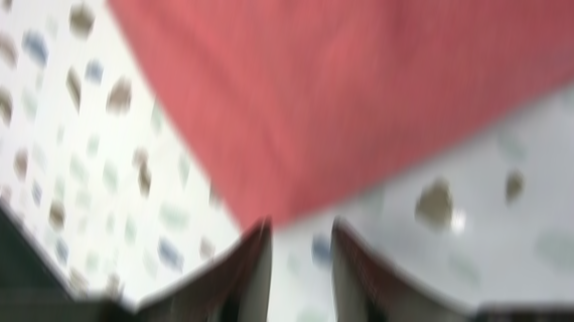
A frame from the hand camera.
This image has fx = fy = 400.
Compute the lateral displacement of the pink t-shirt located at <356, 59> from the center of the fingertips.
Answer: Best guess: 1.9 centimeters to the right.
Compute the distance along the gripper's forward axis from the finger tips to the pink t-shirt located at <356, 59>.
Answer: 3.6 centimeters more.
